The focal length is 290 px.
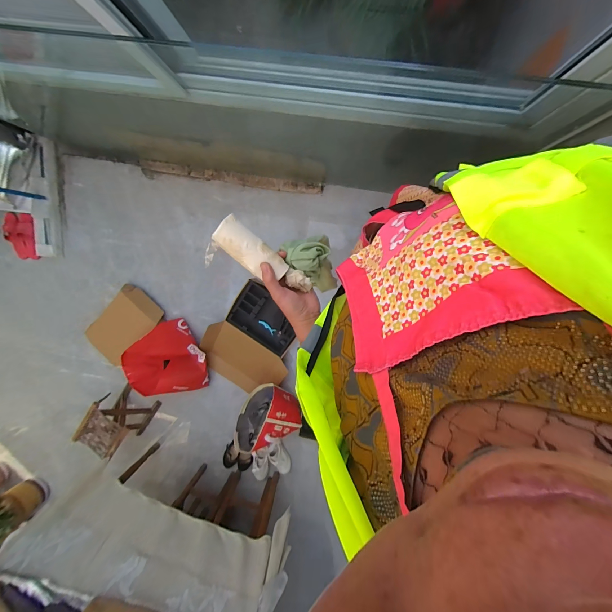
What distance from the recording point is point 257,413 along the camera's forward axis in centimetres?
163.4

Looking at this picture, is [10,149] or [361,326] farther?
[10,149]

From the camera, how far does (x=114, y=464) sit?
152.4cm

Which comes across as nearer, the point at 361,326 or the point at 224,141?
the point at 361,326

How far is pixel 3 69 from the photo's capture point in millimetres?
1188

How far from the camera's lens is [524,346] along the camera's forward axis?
6.78 inches

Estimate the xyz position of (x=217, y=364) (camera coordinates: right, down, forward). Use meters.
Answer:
(-0.513, 0.336, 1.655)

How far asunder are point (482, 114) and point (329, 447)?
82.7 cm

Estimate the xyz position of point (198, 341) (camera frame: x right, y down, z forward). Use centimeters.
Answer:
(-58.8, 19.3, 157.0)

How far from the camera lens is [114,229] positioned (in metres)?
1.639

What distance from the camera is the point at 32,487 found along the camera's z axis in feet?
5.470

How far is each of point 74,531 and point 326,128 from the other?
6.175 ft

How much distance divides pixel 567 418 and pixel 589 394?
1.5cm

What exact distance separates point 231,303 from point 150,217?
2.160 ft

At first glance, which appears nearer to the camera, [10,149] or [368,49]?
[368,49]

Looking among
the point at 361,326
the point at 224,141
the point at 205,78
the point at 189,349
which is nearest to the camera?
the point at 361,326

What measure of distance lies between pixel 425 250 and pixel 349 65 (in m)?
0.689

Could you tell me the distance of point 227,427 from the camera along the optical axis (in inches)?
67.02

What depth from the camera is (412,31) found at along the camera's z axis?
3.184 feet

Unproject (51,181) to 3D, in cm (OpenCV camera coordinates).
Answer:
(-132.0, -64.6, 148.3)

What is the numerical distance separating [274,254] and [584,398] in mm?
412

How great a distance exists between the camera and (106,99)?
1326 millimetres

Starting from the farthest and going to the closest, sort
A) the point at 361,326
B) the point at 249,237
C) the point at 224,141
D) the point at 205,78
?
the point at 224,141 → the point at 205,78 → the point at 249,237 → the point at 361,326
